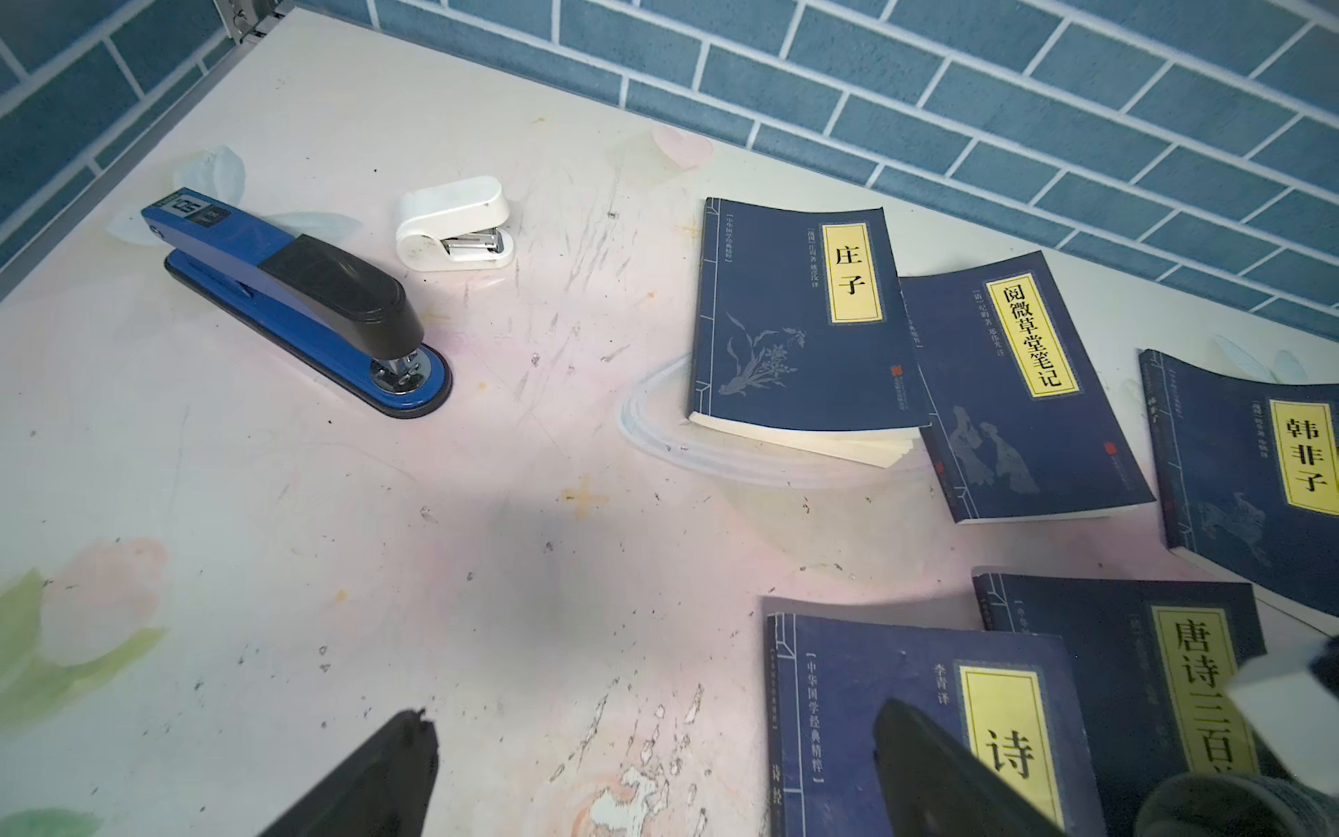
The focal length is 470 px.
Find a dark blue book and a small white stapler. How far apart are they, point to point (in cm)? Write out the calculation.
Dark blue book: at (1025, 440), depth ≈ 30.4 cm
Small white stapler: at (448, 219), depth ≈ 25.6 cm
Offset across the image ≈ 37.1 cm
Depth offset = 30.4 - 25.6 = 4.8 cm
Straight-line distance = √(offset across the image² + depth offset²) = √(37.1² + 4.8²) = 37.4 cm
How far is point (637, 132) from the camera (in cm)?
37.8
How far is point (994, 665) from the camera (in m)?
0.229
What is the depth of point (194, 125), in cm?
29.0
